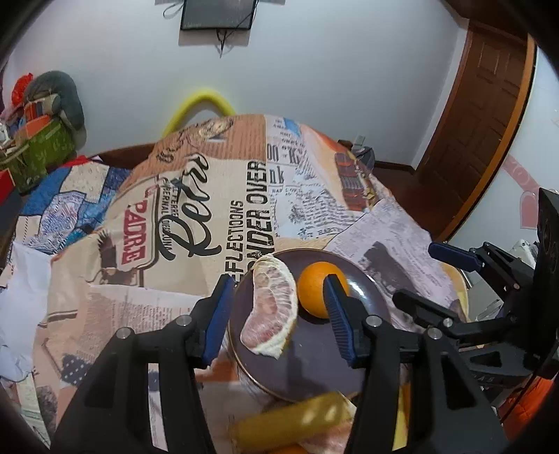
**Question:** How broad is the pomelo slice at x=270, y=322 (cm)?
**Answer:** Probably around 4.8 centimeters.

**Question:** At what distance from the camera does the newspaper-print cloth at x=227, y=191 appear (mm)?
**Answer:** The camera is 408 millimeters from the newspaper-print cloth at x=227, y=191.

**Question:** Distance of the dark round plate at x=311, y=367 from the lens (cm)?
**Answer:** The camera is 19.2 centimeters from the dark round plate at x=311, y=367.

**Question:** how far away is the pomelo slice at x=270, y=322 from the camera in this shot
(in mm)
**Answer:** Around 206 millimeters.

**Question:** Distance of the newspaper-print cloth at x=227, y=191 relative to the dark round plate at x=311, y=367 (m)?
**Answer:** roughly 0.336 meters

